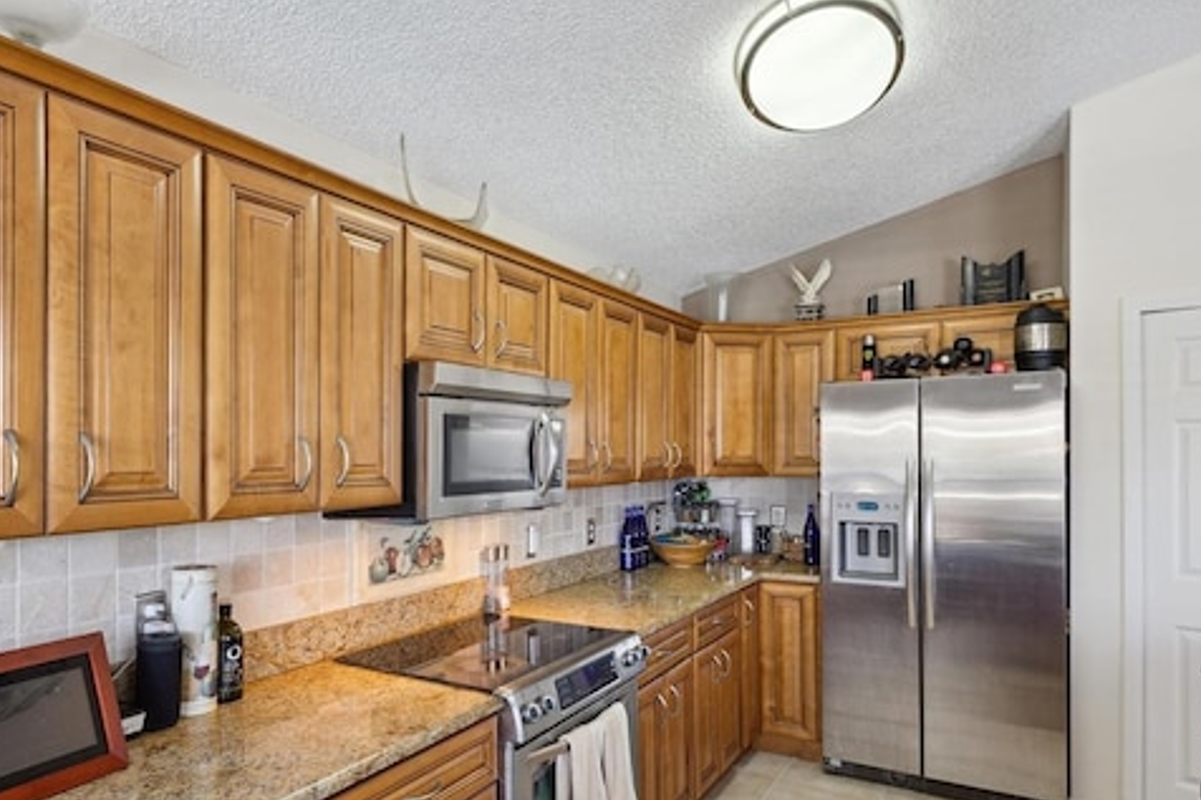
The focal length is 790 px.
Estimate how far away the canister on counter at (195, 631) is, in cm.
191.7
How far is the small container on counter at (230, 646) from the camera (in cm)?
201.4
